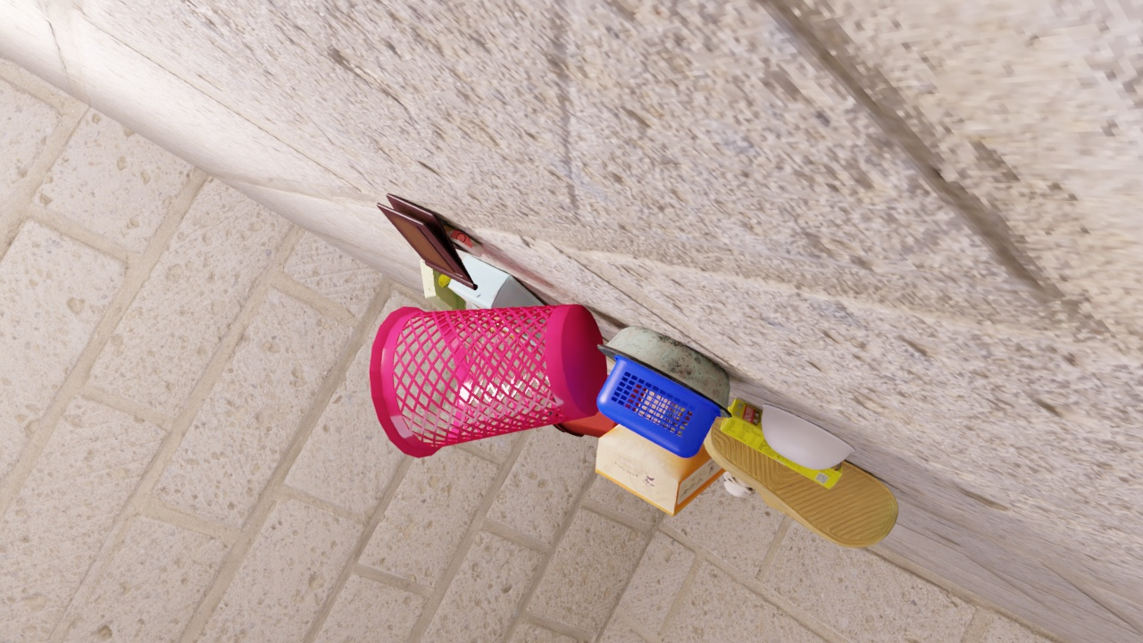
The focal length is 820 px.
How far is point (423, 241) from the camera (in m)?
0.881
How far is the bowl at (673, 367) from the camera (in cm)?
86.0
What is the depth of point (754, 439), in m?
0.971
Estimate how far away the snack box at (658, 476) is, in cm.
122.7
